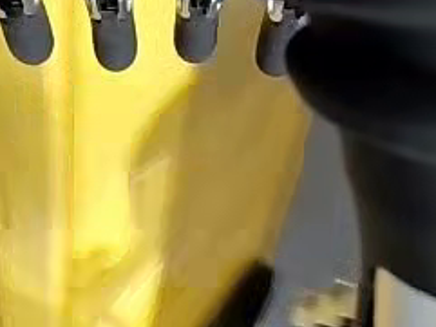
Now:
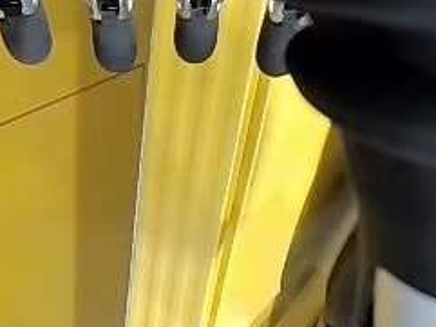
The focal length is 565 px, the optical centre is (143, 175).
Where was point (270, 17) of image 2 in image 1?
on the gripper
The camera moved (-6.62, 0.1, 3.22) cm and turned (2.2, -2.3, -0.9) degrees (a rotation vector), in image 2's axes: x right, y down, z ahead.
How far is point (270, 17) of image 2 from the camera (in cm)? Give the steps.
In image 1: it moves with the camera, so can't triangulate
Estimated depth ≈ 15.1 cm
